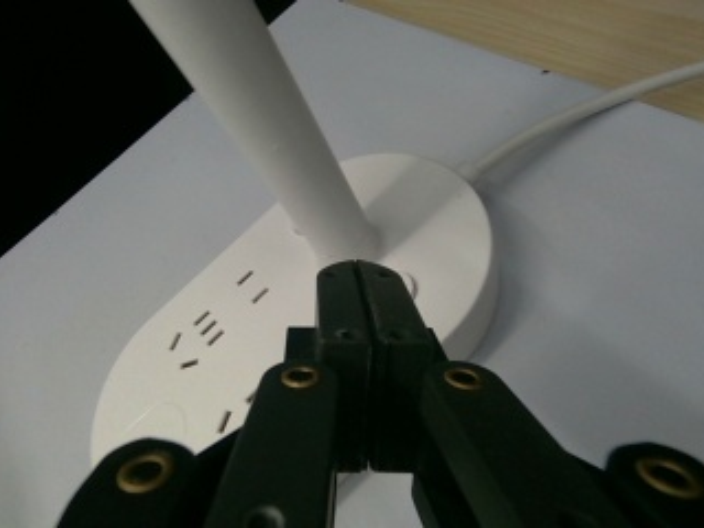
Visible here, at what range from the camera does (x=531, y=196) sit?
20.8 centimetres

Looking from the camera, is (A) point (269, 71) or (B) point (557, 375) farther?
(B) point (557, 375)

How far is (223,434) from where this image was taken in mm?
164

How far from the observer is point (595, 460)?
0.153m

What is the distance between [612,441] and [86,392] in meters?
0.230

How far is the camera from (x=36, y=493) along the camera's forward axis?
212mm

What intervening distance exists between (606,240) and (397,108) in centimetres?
12.8

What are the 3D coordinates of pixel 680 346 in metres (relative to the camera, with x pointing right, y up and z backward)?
(0.104, -0.026, -0.162)

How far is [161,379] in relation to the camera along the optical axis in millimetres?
184

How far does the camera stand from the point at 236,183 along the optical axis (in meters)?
0.275

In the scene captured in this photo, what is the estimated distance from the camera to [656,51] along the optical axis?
0.829 ft

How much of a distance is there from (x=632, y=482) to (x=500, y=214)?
6.36 inches

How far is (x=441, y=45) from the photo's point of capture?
0.279 m

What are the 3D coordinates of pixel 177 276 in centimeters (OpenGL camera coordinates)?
(-9.6, -0.7, -25.3)

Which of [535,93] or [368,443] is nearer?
[368,443]

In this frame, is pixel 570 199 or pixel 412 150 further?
pixel 412 150

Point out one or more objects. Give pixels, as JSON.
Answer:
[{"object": "round button", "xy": [410, 284]}, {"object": "white cord", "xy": [608, 102]}]

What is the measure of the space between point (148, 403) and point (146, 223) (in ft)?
0.461
